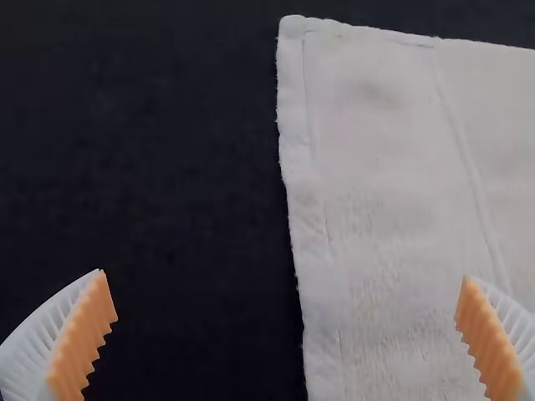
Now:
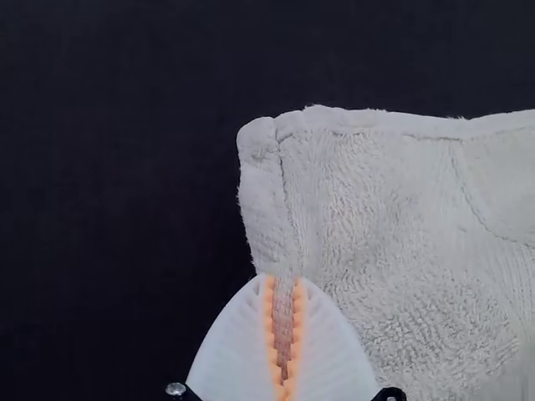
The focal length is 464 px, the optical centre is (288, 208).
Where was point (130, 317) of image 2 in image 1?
[153, 171]
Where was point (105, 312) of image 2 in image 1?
[133, 164]
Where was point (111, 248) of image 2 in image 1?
[151, 120]
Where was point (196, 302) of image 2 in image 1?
[212, 167]
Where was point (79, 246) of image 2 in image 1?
[124, 115]
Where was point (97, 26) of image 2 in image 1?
out of view
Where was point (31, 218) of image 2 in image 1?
[87, 92]
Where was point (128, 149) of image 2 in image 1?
[181, 56]
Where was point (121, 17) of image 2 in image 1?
out of view
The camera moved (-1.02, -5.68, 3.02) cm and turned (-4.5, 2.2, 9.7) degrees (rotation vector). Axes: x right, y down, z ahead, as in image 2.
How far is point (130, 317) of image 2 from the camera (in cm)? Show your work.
Same point in image 1: (153, 171)
Lens distortion: too large to triangulate
Estimated depth ≈ 14.7 cm
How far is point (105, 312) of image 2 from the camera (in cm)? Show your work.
Same point in image 1: (133, 164)
Lens distortion: too large to triangulate
Estimated depth ≈ 14.7 cm
